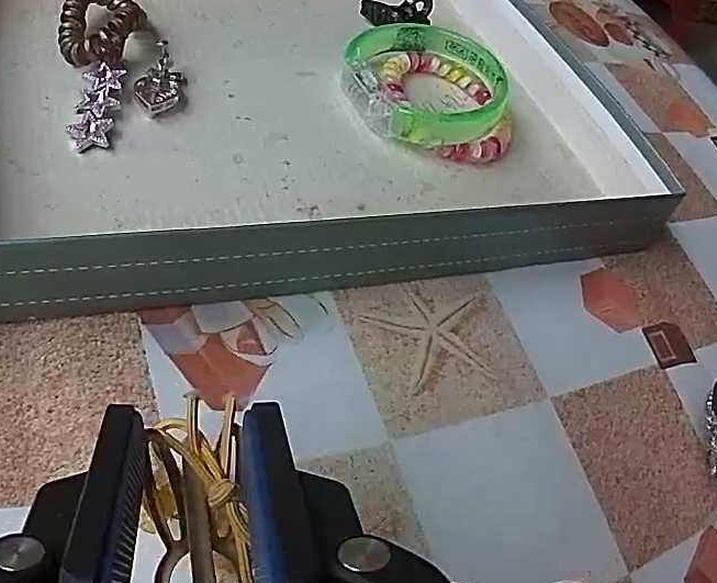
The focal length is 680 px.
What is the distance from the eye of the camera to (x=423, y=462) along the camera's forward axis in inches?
7.72

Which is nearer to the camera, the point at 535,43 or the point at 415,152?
the point at 415,152

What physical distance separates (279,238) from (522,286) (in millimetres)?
108

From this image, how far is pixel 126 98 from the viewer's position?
0.25m

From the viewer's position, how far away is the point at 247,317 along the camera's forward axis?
0.682 ft

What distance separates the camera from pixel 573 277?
0.879 feet

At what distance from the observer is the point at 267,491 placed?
95 millimetres

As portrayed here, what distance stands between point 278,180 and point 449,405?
10.1 centimetres

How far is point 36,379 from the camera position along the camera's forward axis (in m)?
0.17

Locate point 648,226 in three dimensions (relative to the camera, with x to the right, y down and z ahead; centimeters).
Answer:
(12.8, -2.6, 27.7)

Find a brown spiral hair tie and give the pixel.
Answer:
[101,14]

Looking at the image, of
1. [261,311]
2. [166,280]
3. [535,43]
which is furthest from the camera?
[535,43]

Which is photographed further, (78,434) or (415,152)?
(415,152)

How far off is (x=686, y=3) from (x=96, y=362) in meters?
2.14

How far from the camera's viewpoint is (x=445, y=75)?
32.1cm

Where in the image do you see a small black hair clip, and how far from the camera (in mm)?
(403, 13), 323 mm

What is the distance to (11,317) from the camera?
0.577 ft

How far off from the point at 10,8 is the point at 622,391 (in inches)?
12.37

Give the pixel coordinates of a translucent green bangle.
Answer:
(428,77)

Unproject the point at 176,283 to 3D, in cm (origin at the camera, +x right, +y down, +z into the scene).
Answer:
(-5.2, -0.2, 19.0)
